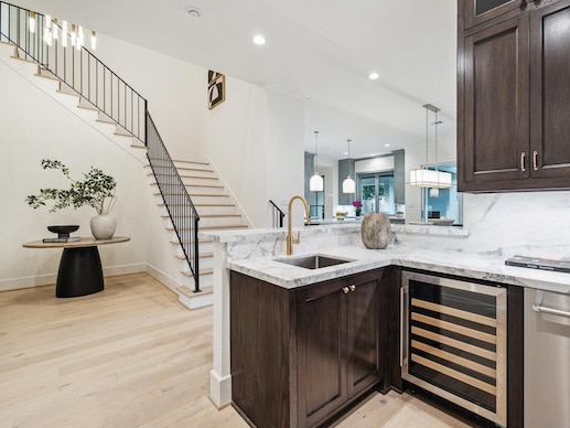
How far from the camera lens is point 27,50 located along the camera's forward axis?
554cm

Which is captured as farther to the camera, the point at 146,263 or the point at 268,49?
the point at 146,263

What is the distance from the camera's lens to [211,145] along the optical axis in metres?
6.62

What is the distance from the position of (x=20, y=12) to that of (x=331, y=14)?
6.08 m

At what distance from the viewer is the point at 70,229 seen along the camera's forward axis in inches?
174

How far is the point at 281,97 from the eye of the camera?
4.73 metres

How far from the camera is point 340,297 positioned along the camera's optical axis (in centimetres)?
166

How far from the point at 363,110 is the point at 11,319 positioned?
229 inches

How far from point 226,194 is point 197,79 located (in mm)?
3241

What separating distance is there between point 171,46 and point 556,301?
3969mm

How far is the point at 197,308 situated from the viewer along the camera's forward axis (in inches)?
149

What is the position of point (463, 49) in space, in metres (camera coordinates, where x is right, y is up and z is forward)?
(1.16, 1.06, 1.81)

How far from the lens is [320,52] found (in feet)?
11.0

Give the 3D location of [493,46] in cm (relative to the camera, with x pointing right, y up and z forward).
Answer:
(126, 101, 168)

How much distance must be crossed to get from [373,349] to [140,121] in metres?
7.07

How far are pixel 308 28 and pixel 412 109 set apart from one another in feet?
10.8

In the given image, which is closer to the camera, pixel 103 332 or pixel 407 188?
pixel 103 332

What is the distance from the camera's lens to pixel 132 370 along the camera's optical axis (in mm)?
2428

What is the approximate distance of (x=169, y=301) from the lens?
4051mm

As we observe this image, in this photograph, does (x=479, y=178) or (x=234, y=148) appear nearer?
(x=479, y=178)

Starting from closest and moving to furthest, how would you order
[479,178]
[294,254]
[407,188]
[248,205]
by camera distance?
[479,178]
[294,254]
[248,205]
[407,188]

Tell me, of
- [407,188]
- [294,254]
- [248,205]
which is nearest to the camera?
[294,254]

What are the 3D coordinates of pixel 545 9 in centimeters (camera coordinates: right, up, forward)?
(141, 111, 148)
